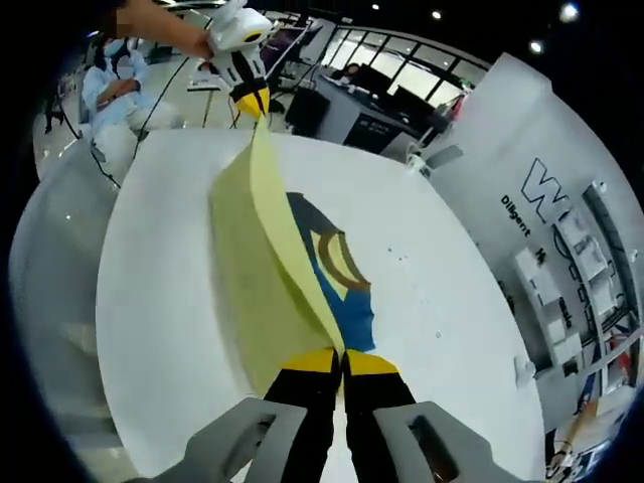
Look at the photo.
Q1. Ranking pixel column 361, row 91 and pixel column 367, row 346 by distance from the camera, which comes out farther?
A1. The more distant is pixel column 361, row 91.

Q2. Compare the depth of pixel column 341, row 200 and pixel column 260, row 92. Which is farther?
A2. Farther: pixel column 341, row 200

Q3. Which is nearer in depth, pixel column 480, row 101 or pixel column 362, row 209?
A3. I'd say pixel column 362, row 209.

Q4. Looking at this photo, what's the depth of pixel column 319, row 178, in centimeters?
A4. The depth is 53.2 centimetres.

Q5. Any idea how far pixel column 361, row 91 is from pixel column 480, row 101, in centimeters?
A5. Somewhere around 154.3 centimetres.

